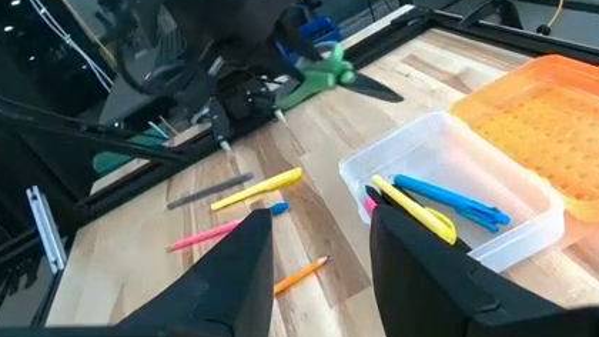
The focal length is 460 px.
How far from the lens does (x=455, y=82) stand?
0.62 m

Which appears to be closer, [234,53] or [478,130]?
[234,53]

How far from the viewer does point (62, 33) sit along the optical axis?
3.16 meters

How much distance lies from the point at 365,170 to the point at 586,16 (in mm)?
2366

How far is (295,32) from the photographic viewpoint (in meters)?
0.39

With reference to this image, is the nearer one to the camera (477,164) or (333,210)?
(477,164)

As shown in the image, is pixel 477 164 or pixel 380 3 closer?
pixel 477 164

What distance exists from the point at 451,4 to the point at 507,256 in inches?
126.81

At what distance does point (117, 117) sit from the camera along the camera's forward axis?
1.06 m

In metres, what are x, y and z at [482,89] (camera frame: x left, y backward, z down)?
(-0.202, -0.516, -0.088)

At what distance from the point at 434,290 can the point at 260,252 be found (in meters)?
0.03

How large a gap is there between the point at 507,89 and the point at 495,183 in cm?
13.8

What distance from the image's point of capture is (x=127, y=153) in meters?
0.76

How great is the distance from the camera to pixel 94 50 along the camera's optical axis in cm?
331.8

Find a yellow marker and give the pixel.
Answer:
(412, 210)

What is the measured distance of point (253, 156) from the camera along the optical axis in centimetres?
71.2

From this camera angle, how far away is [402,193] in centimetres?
48.1

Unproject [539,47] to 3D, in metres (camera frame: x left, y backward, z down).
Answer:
(-0.294, -0.571, -0.148)
